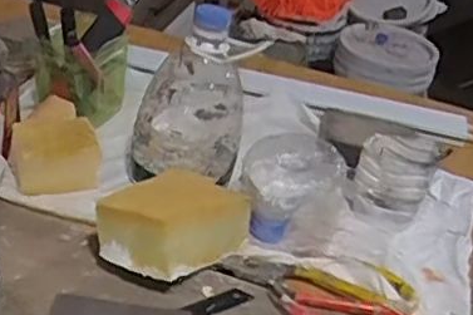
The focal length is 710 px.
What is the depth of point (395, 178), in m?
0.632
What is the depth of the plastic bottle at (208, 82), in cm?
65.2
